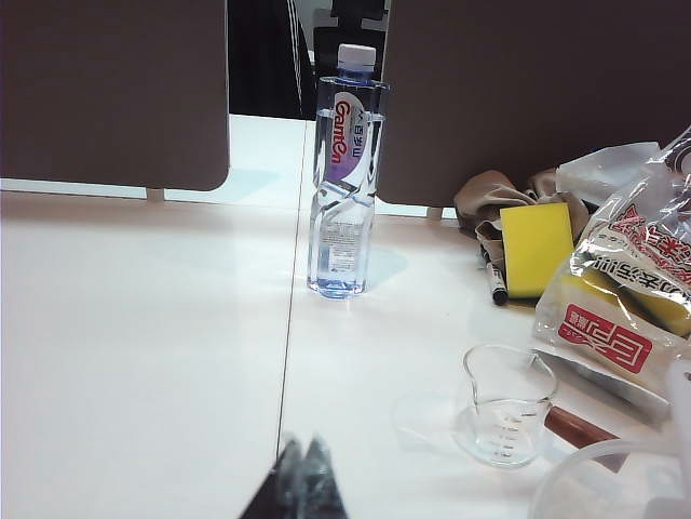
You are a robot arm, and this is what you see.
The direct distance between the yellow sponge seen at 537,247 and the point at 665,424 works out to 207 mm.
Seen from the camera, the yellow sponge seen at 537,247 lies at a depth of 518 mm.
A string stretched from the point at 18,102 to the point at 16,79 would measure 27 mm.
The range from the camera to the point at 461,229 is 703 mm.
Subtracting the depth of the point at 83,285 from that of the point at 18,102 gives 138 mm.
Weighing the point at 665,424 against the point at 232,261 for camera distance, the nearer is the point at 665,424.
The photo places the point at 136,229 at a depth of 598 mm.
